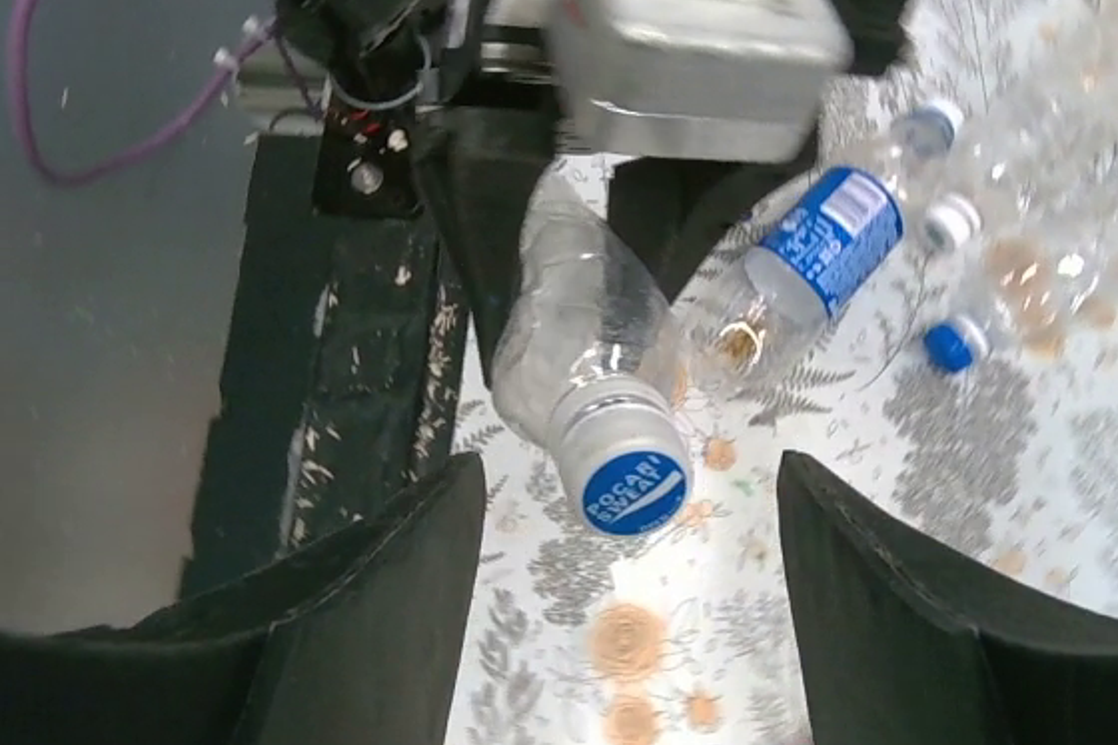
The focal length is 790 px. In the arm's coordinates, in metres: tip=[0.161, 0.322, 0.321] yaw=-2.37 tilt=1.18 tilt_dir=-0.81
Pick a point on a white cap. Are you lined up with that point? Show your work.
White cap: pixel (619, 450)
Where the gripper would land, going straight down: (630, 490)
Offset right in the image ~ -0.003 m
Offset up in the image ~ 0.008 m
Image right, in the arm's axes = (cos(yaw), sin(yaw)) = (cos(-2.37), sin(-2.37)) = (-0.717, -0.697)
Image up, in the arm's axes = (-sin(yaw), cos(yaw)) = (0.697, -0.717)
Move = offset right * image right + offset up * image up = -0.003 * (-0.717, -0.697) + 0.008 * (0.697, -0.717) = (0.008, -0.004) m
Target = tip + move = (0.161, 0.322) + (0.008, -0.004) = (0.169, 0.318) m
Length of the move = sqrt(0.008**2 + (-0.004)**2) = 0.009 m
Lined up (within 0.02 m)? 0.009 < 0.02, so yes
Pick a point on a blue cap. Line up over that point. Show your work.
Blue cap: pixel (951, 354)
Where the gripper would land, going straight down: (630, 490)
Offset right in the image ~ 0.184 m
Offset up in the image ~ 0.114 m
Image right, in the arm's axes = (cos(yaw), sin(yaw)) = (cos(-2.37), sin(-2.37)) = (-0.717, -0.697)
Image up, in the arm's axes = (-sin(yaw), cos(yaw)) = (0.697, -0.717)
Move = offset right * image right + offset up * image up = 0.184 * (-0.717, -0.697) + 0.114 * (0.697, -0.717) = (-0.052, -0.210) m
Target = tip + move = (0.161, 0.322) + (-0.052, -0.210) = (0.109, 0.112) m
Length of the move = sqrt((-0.052)**2 + (-0.210)**2) = 0.216 m
Lined up to begin with (within 0.02 m)? 0.216 >= 0.02, so no
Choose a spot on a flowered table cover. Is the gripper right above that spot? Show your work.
Flowered table cover: pixel (1103, 468)
Where the gripper would land, going straight down: (630, 490)
Offset right in the image ~ 0.279 m
Offset up in the image ~ 0.054 m
Image right, in the arm's axes = (cos(yaw), sin(yaw)) = (cos(-2.37), sin(-2.37)) = (-0.717, -0.697)
Image up, in the arm's axes = (-sin(yaw), cos(yaw)) = (0.697, -0.717)
Move = offset right * image right + offset up * image up = 0.279 * (-0.717, -0.697) + 0.054 * (0.697, -0.717) = (-0.162, -0.233) m
Target = tip + move = (0.161, 0.322) + (-0.162, -0.233) = (-0.001, 0.089) m
Length of the move = sqrt((-0.162)**2 + (-0.233)**2) = 0.284 m
Lined up (within 0.02 m)? 0.284 >= 0.02, so no
